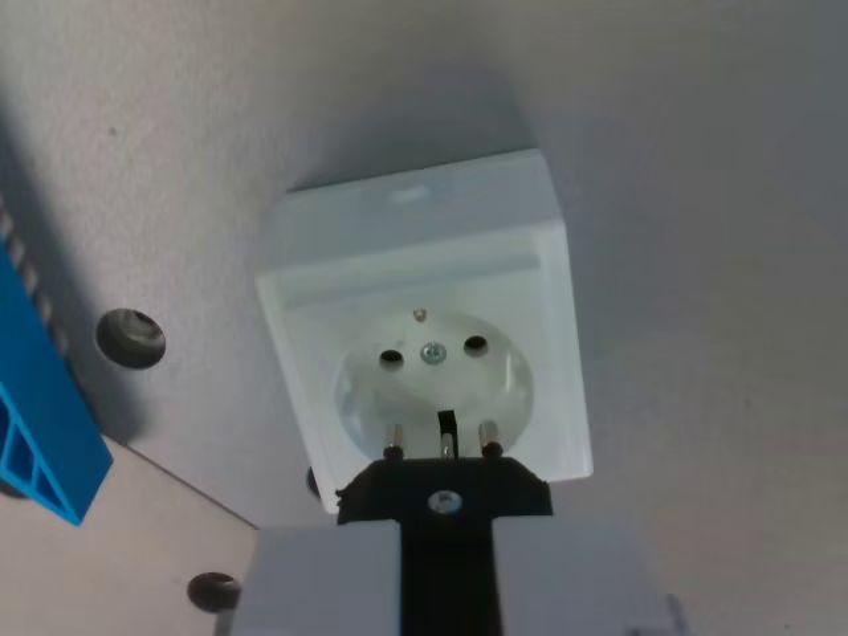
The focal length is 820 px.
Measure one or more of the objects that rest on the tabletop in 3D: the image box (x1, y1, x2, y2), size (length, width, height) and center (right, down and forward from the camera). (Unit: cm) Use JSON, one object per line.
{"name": "white power socket", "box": [257, 151, 592, 513], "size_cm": [5.8, 5.6, 5.0], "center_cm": [0.2, 0.0, 18.2]}

